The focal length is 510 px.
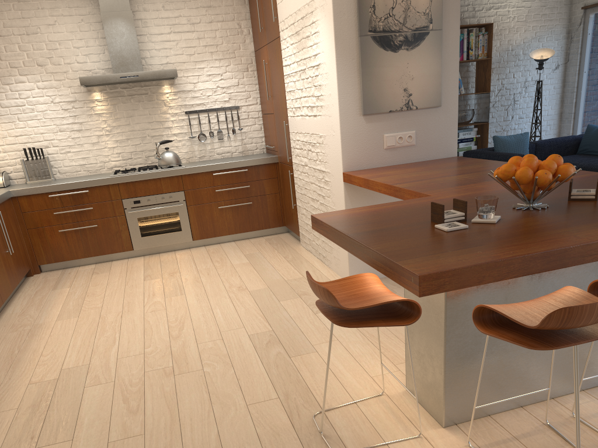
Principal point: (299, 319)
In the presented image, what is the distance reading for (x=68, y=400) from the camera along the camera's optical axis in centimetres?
293

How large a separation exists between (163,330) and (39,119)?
11.4 ft

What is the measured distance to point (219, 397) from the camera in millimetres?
2794

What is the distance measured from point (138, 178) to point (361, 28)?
296cm

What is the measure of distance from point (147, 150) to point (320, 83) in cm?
278

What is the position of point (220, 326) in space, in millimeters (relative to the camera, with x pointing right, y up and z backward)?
(-573, -60, -3712)

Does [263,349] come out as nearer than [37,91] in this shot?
Yes

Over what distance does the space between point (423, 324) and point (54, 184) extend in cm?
455

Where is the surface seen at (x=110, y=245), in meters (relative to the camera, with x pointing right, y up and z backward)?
(-2.11, 0.82, -5.70)

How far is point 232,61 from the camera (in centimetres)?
593

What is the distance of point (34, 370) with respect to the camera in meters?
3.34

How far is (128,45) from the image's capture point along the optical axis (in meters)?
5.33

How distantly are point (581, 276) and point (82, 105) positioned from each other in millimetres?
5465

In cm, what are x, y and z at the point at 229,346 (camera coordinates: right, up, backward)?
(-47, -18, -339)

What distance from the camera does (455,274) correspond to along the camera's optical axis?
1.59 meters

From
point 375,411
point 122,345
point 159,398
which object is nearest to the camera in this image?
point 375,411

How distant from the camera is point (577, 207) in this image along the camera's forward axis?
2.15 metres

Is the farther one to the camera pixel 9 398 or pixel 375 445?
pixel 9 398

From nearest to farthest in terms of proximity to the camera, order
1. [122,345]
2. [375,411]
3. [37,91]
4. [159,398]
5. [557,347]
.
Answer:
[557,347], [375,411], [159,398], [122,345], [37,91]

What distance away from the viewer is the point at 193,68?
19.2 feet

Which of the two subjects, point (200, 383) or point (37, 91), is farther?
point (37, 91)

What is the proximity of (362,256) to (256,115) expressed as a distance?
4.84 meters

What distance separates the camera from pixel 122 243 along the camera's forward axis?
5.72 m
